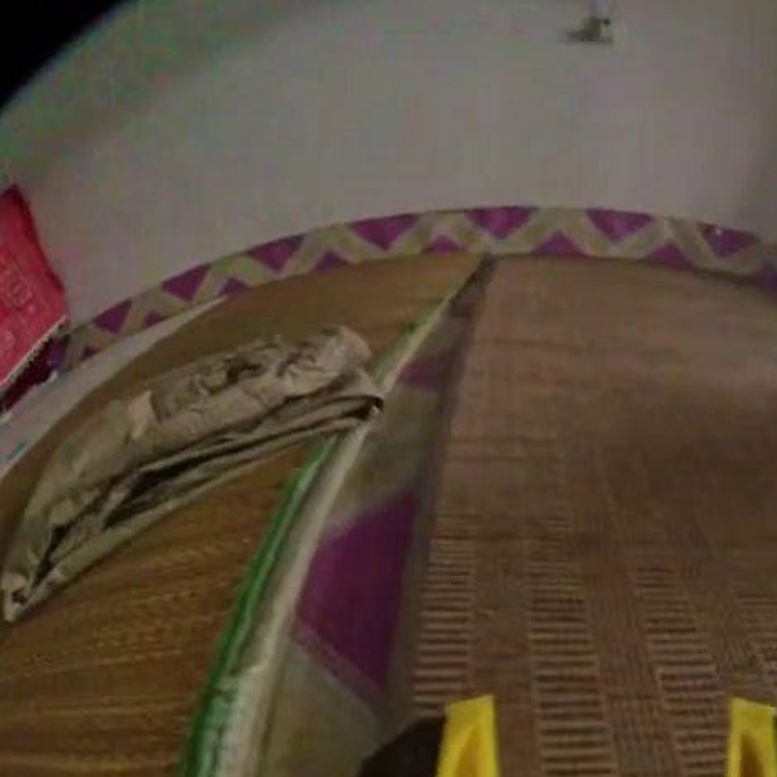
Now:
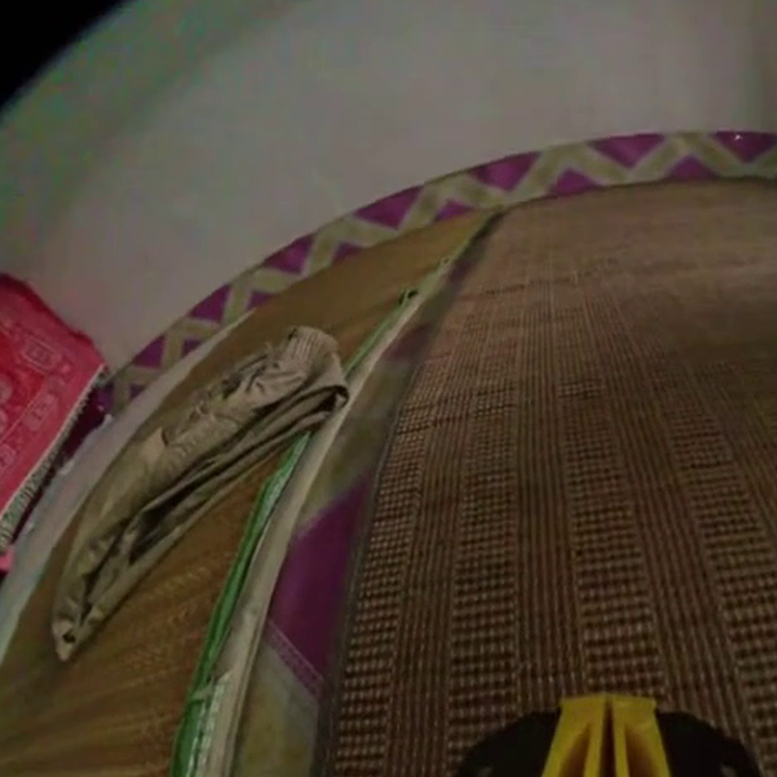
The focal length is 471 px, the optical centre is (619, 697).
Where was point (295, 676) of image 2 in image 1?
[338, 680]
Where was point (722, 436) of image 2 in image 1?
[741, 523]
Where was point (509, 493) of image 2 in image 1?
[568, 539]
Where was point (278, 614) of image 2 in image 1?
[309, 614]
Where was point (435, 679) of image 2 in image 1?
[522, 695]
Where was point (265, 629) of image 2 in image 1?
[293, 628]
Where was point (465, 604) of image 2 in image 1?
[542, 632]
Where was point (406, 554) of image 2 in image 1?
[472, 577]
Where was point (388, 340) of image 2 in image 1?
[401, 363]
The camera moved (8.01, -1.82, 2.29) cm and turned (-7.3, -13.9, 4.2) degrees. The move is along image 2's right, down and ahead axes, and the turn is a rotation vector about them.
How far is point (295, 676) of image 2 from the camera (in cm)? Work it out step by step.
In image 1: (338, 680)
Lens distortion: too large to triangulate
Depth by eye ≈ 20.5 cm
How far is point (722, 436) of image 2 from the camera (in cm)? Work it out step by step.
In image 1: (741, 523)
Lens distortion: too large to triangulate
Depth by eye ≈ 22.2 cm
